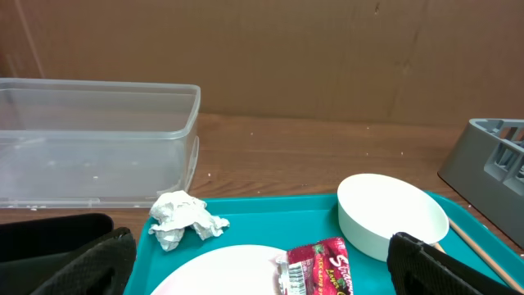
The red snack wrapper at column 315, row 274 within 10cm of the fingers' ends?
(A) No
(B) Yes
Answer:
A
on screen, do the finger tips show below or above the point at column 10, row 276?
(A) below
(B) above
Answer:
B
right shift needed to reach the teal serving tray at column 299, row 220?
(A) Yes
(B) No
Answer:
A
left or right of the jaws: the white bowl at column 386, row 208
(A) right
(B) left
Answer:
A
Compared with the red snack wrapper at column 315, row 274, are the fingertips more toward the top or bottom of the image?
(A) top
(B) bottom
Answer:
A
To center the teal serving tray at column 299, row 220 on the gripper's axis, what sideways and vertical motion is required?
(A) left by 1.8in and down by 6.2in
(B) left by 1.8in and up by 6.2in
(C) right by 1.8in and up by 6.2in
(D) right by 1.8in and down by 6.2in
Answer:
D
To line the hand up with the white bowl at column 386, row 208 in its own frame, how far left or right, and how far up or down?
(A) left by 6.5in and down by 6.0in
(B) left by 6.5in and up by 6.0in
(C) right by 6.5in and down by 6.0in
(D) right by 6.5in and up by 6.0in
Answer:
C
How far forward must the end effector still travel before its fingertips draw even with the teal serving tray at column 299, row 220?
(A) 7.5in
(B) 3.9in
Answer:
A
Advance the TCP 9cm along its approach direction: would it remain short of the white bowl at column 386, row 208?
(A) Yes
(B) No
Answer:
A
